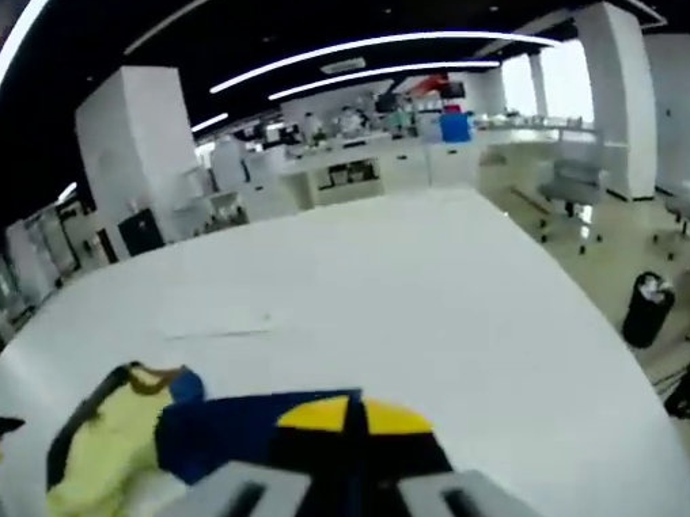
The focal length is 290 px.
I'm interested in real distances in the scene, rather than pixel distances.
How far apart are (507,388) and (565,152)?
2405mm

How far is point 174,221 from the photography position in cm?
251.4

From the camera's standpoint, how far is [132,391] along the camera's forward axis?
319 millimetres

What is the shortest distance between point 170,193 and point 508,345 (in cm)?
307.2

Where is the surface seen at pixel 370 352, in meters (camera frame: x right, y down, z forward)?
(0.030, 0.113, 0.330)

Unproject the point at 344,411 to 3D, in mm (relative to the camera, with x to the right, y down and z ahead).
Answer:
(0, 56, 94)

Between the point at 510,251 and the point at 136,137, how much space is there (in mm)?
3045

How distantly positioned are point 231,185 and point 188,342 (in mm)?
2132

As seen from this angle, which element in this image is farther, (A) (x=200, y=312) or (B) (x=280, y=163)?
(B) (x=280, y=163)

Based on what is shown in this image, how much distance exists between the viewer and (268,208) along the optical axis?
7.635 feet

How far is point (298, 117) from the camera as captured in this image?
5.74m

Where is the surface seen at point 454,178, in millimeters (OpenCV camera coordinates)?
(843, -625, 2037)

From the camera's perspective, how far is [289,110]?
5705 millimetres

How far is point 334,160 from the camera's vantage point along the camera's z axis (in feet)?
7.48

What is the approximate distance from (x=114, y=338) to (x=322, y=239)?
56.9 cm

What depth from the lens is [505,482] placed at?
14.0 centimetres

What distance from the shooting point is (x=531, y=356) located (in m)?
0.23

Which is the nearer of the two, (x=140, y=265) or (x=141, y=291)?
(x=141, y=291)

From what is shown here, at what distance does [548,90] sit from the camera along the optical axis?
336.2 centimetres

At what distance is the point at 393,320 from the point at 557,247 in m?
2.15

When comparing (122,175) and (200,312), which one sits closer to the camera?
(200,312)

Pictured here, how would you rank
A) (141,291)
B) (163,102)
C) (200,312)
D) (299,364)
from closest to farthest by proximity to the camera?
1. (299,364)
2. (200,312)
3. (141,291)
4. (163,102)

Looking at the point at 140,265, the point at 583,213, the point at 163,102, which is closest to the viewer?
the point at 140,265
